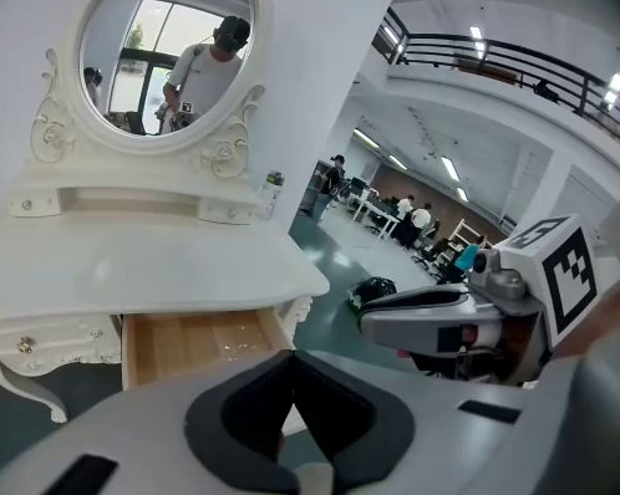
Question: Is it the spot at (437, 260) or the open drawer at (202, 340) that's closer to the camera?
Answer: The open drawer at (202, 340).

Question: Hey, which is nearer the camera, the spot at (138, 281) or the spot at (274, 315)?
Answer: The spot at (138, 281).

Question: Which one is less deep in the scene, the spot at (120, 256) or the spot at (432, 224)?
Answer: The spot at (120, 256).

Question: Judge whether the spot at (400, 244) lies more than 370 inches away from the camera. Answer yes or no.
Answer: No.

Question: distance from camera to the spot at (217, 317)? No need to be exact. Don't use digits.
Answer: Sixteen inches.

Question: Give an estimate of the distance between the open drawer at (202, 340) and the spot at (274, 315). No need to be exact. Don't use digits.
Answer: Seven inches.

